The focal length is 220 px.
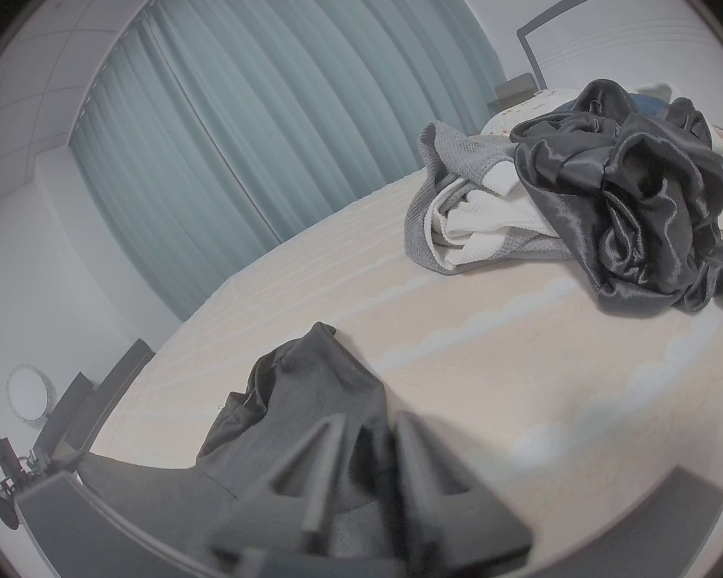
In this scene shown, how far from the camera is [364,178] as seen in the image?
118.5 centimetres

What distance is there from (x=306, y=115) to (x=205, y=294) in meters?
1.61

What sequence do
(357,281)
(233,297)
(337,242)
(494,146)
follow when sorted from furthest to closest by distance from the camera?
1. (233,297)
2. (337,242)
3. (357,281)
4. (494,146)

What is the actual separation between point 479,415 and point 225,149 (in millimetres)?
1645

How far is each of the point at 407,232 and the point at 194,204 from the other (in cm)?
172.1

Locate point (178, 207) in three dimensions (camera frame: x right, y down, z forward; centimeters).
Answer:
(-134.1, -61.7, 129.3)

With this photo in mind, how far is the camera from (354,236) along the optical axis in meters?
0.43

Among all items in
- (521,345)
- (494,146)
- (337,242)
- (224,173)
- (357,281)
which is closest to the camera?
(521,345)

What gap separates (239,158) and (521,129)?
148.8 cm

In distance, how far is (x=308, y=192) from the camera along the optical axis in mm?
1246

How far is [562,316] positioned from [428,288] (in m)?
0.10

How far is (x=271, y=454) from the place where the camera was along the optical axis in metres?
0.12

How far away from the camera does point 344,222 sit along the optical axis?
24.83 inches

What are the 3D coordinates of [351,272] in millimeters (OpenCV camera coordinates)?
(-12, -21, 286)

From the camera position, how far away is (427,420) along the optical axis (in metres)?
0.09

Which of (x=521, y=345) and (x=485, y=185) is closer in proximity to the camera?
(x=521, y=345)

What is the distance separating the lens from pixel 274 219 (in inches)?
52.80

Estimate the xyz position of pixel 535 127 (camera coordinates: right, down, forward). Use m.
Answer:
(0.128, -0.122, 0.115)

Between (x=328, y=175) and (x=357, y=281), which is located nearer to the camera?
(x=357, y=281)

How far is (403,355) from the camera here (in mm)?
134

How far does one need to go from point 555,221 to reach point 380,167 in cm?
123.2

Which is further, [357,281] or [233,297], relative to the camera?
[233,297]

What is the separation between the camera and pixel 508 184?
0.401 ft
